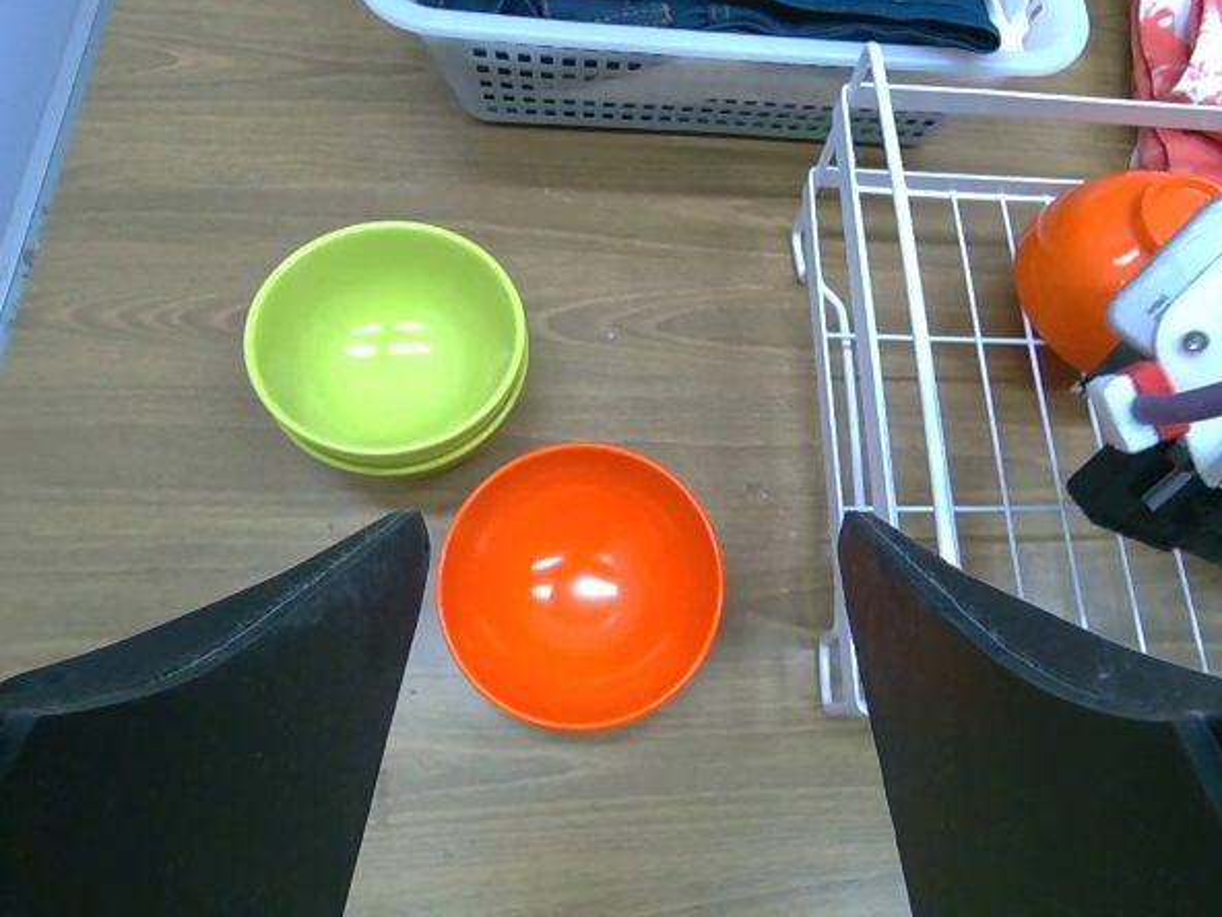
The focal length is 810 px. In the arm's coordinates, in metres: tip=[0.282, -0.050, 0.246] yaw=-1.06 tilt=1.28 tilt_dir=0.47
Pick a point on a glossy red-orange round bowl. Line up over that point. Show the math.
Glossy red-orange round bowl: at (581, 581)
Where the gripper would land: (595, 664)
Gap right in the picture ≈ -0.006 m
Gap up in the picture ≈ 0.036 m
Picture right, in the arm's axes = (cos(yaw), sin(yaw)) = (cos(-1.06), sin(-1.06)) = (0.489, -0.872)
Picture up, in the arm's axes = (-sin(yaw), cos(yaw)) = (0.872, 0.489)
Move = gap right · picture right + gap up · picture up = -0.006 · (0.489, -0.872) + 0.036 · (0.872, 0.489) = (0.028, 0.023) m
Goal = tip + move = (0.282, -0.050) + (0.028, 0.023) = (0.310, -0.027) m
Length of the move = √(0.028² + 0.023²) = 0.036 m
Lined up to begin with (within 0.02 m)? 0.036 ≥ 0.02, so no
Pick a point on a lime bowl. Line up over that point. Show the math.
Lime bowl: at (387, 329)
Where the gripper would land: (595, 664)
Gap right in the picture ≈ -0.098 m
Gap up in the picture ≈ 0.144 m
Picture right, in the arm's axes = (cos(yaw), sin(yaw)) = (cos(-1.06), sin(-1.06)) = (0.489, -0.872)
Picture up, in the arm's axes = (-sin(yaw), cos(yaw)) = (0.872, 0.489)
Move = gap right · picture right + gap up · picture up = -0.098 · (0.489, -0.872) + 0.144 · (0.872, 0.489) = (0.078, 0.156) m
Goal = tip + move = (0.282, -0.050) + (0.078, 0.156) = (0.360, 0.106) m
Length of the move = √(0.078² + 0.156²) = 0.174 m
Lined up to begin with (within 0.02 m)? 0.174 ≥ 0.02, so no
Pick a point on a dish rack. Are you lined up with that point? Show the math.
Dish rack: at (956, 370)
Where the gripper would land: (595, 664)
Gap right in the picture ≈ 0.190 m
Gap up in the picture ≈ 0.157 m
Picture right, in the arm's axes = (cos(yaw), sin(yaw)) = (cos(-1.06), sin(-1.06)) = (0.489, -0.872)
Picture up, in the arm's axes = (-sin(yaw), cos(yaw)) = (0.872, 0.489)
Move = gap right · picture right + gap up · picture up = 0.190 · (0.489, -0.872) + 0.157 · (0.872, 0.489) = (0.230, -0.089) m
Goal = tip + move = (0.282, -0.050) + (0.230, -0.089) = (0.512, -0.139) m
Length of the move = √(0.230² + (-0.089)²) = 0.247 m
Lined up (within 0.02 m)? 0.247 ≥ 0.02, so no
